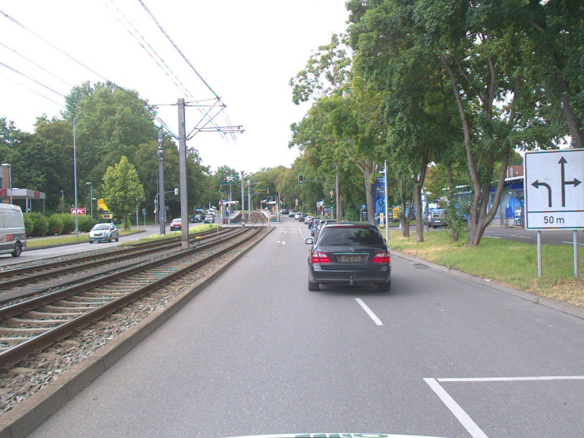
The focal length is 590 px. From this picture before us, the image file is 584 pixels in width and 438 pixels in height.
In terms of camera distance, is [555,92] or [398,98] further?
[398,98]

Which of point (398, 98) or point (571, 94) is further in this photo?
point (398, 98)

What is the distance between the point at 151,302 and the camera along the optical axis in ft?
35.1

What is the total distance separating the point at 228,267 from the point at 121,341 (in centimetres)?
1133

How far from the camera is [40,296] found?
11.8m

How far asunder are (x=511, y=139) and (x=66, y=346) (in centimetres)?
1559

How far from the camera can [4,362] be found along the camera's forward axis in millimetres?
5813

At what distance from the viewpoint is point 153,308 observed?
9.38 metres

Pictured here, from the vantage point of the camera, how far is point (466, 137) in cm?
2508

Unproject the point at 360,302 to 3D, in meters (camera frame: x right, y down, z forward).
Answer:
(1.29, 1.51, 11.11)

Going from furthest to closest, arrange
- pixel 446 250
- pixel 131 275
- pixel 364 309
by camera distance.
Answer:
pixel 446 250
pixel 131 275
pixel 364 309

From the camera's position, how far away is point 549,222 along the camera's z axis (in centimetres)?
1221

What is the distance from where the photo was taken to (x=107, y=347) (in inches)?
257

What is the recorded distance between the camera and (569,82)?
13.0 m

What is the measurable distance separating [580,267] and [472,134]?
13.0m

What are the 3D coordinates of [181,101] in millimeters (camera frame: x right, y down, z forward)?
(-5743, -5800, 30772)

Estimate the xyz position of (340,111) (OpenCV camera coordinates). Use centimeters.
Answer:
(228, -481, 2774)

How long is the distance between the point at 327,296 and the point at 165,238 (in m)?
32.6

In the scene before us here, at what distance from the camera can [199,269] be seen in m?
17.4

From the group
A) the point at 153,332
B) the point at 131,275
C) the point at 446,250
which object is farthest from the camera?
the point at 446,250

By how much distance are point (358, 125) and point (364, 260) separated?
16.4m

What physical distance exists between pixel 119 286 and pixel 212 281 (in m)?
2.17

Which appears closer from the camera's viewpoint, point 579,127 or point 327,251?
point 327,251
